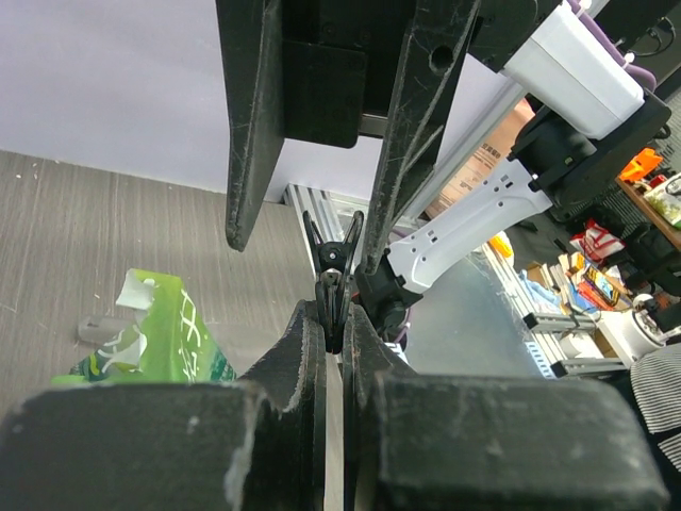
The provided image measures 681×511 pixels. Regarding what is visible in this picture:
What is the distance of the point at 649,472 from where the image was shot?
0.030 meters

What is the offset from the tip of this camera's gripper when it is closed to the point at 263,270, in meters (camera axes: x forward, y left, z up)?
(0.485, 0.115, -0.002)

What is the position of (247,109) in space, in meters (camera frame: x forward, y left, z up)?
(0.152, 0.034, 0.054)

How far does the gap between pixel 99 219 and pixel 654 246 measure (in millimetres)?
3451

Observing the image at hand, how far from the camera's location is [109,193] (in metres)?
0.581

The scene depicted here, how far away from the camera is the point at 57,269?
47.8cm

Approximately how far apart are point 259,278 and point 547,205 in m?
0.395

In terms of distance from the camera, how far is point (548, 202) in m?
0.444

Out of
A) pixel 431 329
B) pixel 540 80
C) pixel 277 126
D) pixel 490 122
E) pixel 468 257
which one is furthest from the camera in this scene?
pixel 468 257

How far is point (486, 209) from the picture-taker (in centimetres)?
47.3

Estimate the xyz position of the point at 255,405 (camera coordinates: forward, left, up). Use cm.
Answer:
(3.7, 0.8, -1.3)

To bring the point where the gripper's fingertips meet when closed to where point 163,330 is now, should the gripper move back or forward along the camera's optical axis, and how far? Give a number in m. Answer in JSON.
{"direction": "forward", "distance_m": 0.147}

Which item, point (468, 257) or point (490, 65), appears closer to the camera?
point (490, 65)

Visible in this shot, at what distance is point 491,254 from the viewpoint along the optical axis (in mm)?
1025

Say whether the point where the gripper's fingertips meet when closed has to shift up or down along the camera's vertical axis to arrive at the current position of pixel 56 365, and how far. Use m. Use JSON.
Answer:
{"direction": "down", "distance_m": 0.091}

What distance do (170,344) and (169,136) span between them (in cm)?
44.2

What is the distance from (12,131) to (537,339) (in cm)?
98.4

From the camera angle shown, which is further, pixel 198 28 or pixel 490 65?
pixel 198 28

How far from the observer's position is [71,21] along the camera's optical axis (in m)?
0.494

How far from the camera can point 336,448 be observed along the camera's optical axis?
0.511m

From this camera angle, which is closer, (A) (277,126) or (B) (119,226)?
(A) (277,126)

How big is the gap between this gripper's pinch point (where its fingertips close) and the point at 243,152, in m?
0.066

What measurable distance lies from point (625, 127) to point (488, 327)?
0.517 metres

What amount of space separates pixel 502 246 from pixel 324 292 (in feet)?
3.279

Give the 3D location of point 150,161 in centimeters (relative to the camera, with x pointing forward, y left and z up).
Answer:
(65.0, 29.9, 15.1)

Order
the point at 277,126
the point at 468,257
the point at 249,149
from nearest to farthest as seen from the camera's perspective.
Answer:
1. the point at 249,149
2. the point at 277,126
3. the point at 468,257

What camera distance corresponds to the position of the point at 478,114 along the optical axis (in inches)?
31.33
